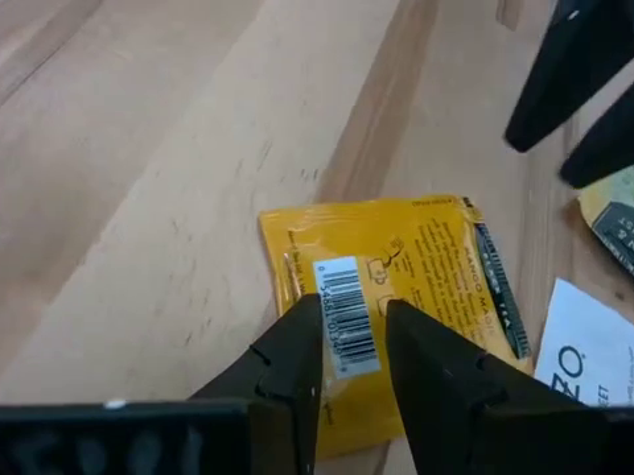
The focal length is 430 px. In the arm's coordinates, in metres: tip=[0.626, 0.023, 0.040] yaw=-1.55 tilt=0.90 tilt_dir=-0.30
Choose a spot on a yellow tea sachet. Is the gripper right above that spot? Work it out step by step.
Yellow tea sachet: pixel (423, 264)
Spot straight below the gripper: (352, 320)
Gap right in the image ≈ 0.022 m
Gap up in the image ≈ 0.019 m
Image right, in the arm's axes = (cos(yaw), sin(yaw)) = (cos(-1.55), sin(-1.55)) = (0.021, -1.000)
Image up, in the arm's axes = (-sin(yaw), cos(yaw)) = (1.000, 0.021)
Move = gap right · image right + gap up · image up = 0.022 · (0.021, -1.000) + 0.019 · (1.000, 0.021) = (0.019, -0.022) m
Target = tip + move = (0.626, 0.023) + (0.019, -0.022) = (0.645, 0.001) m
Distance to move = √(0.019² + (-0.022)²) = 0.029 m
Lined up (within 0.02 m)? 0.029 ≥ 0.02, so no
